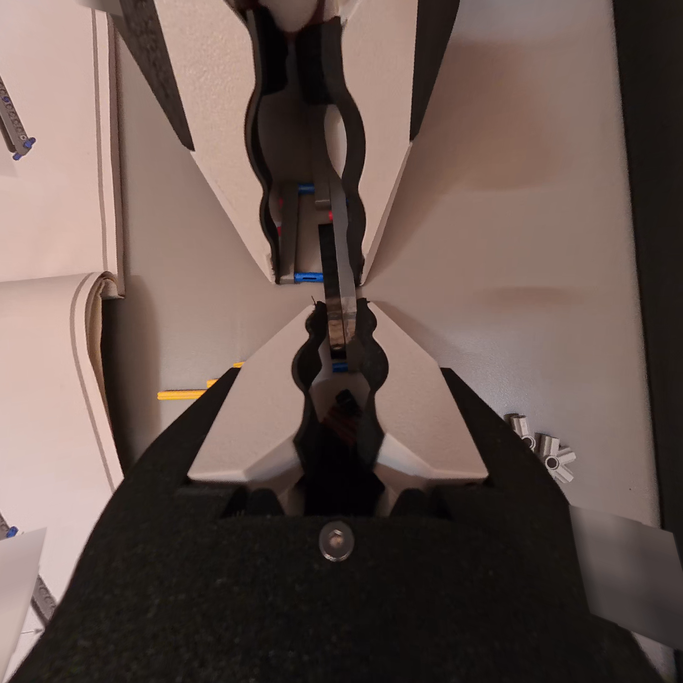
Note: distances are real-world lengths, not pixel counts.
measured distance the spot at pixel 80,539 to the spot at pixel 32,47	267 mm.
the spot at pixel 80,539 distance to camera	141 mm.
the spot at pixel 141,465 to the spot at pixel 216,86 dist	110 mm.
